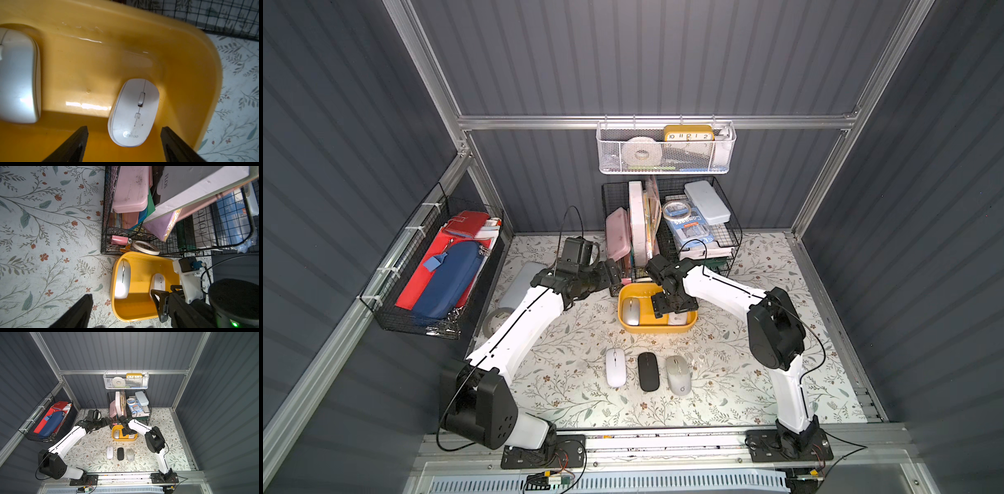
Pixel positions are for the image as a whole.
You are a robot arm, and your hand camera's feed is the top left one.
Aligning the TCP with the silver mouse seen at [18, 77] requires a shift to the left.
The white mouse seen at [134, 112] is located 0.031m from the end effector's fingertips.
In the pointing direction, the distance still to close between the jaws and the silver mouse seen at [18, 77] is 0.022m.
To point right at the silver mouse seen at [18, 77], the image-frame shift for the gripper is up.
